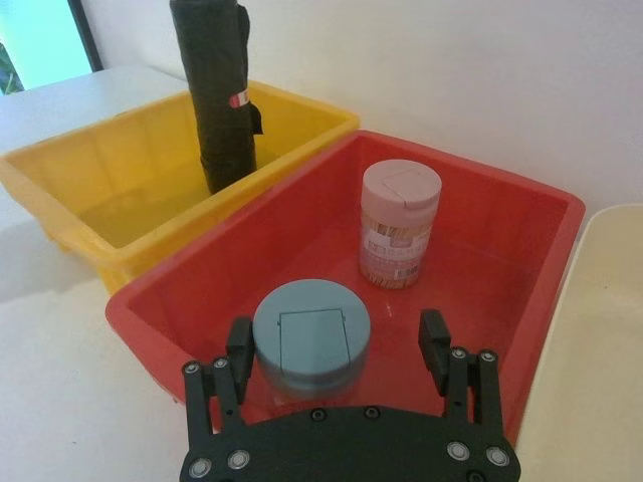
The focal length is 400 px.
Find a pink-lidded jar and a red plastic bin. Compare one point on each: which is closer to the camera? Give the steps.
Pink-lidded jar: at (400, 190), depth ≈ 24.0 cm
Red plastic bin: at (505, 228), depth ≈ 29.0 cm
Depths: 24.0 < 29.0
Answer: pink-lidded jar
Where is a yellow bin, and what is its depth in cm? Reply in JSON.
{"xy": [115, 188], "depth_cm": 36.4}
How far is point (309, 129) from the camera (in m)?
0.376
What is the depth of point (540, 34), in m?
0.291
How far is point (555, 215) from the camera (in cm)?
26.3
